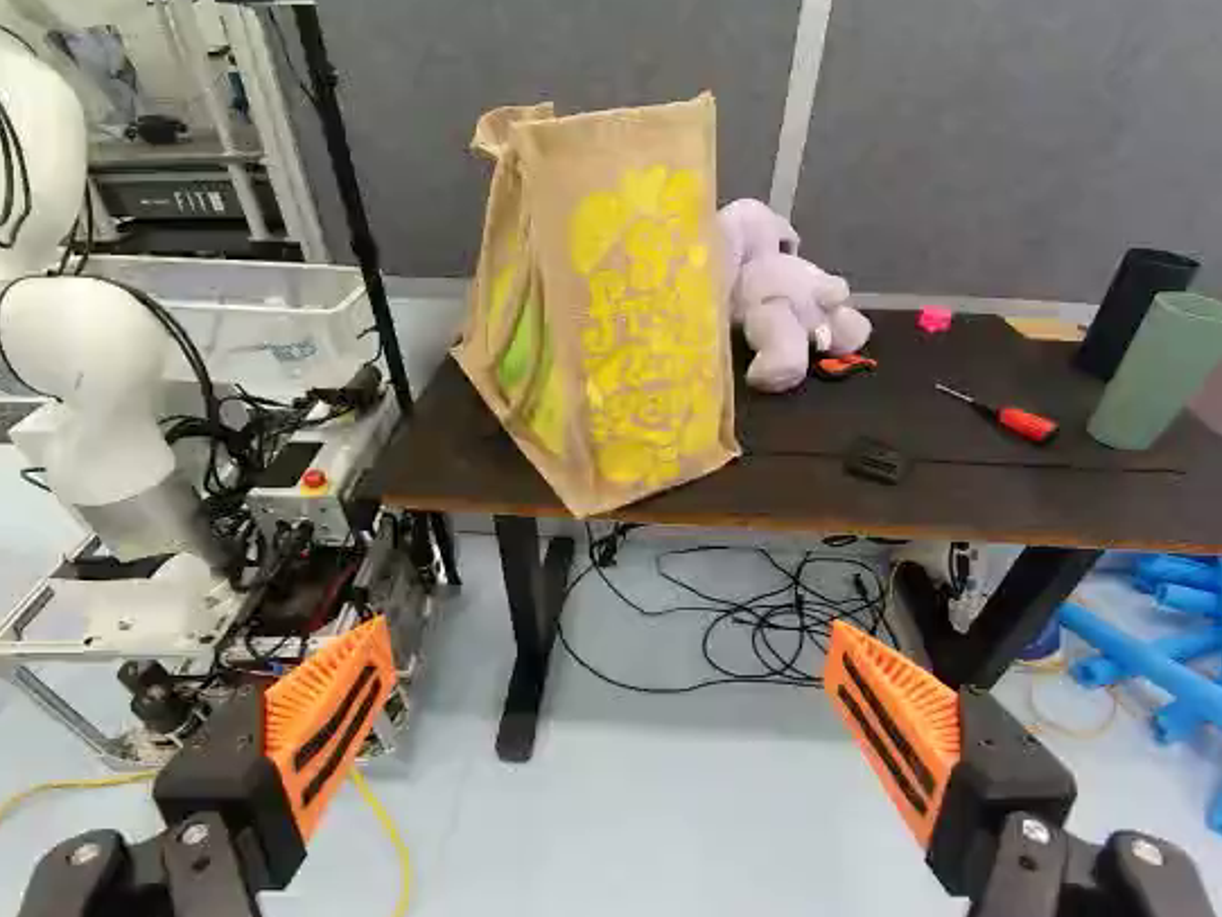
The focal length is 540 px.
Find the true width of the green tumbler near x=1189, y=333. Report lengths in centimeters. Tell me briefly. The green tumbler near x=1189, y=333 is roughly 8.1 cm across.
What's the camera depth reading for the lilac plush toy near x=793, y=306, in centimeters? Use a full sentence. Judging by eye, the lilac plush toy near x=793, y=306 is 71.7 cm from the camera.
